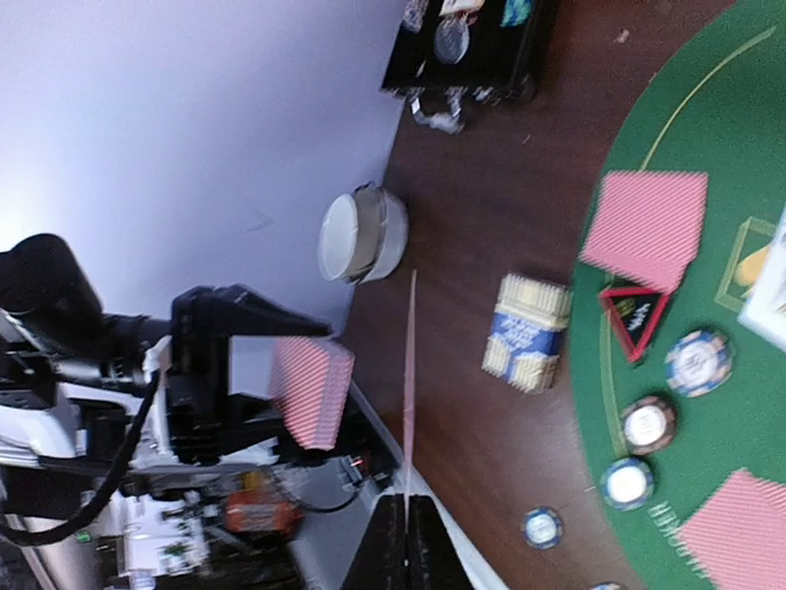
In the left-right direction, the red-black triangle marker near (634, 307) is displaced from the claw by 0.165 m right.
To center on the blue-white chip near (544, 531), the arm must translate right.
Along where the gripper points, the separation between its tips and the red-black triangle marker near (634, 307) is 0.176 m.
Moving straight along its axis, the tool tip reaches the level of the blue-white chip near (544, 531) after 0.139 m.
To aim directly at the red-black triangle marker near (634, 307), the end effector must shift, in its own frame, down.
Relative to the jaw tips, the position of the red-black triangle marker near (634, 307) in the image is higher.
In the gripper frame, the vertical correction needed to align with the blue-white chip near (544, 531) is 0.233 m down.
